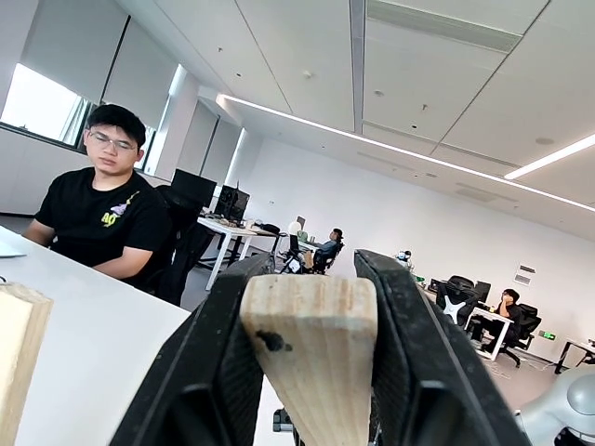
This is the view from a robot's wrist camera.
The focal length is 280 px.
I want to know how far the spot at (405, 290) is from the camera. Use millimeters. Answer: Approximately 65 mm
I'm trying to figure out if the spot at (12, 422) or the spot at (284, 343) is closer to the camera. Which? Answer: The spot at (284, 343)
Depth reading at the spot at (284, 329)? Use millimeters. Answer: Approximately 63 mm
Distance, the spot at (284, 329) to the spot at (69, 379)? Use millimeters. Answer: Approximately 548 mm
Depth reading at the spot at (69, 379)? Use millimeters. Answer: Approximately 430 mm
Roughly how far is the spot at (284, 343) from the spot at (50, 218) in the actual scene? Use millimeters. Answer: Approximately 1410 mm
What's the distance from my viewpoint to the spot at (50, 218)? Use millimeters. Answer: Approximately 1078 mm
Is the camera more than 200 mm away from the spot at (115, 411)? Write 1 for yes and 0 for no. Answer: 1
